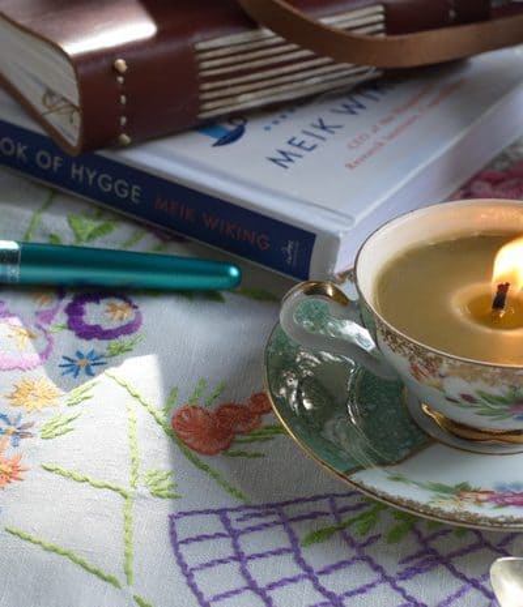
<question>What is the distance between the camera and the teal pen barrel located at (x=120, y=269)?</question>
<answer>0.525 meters.</answer>
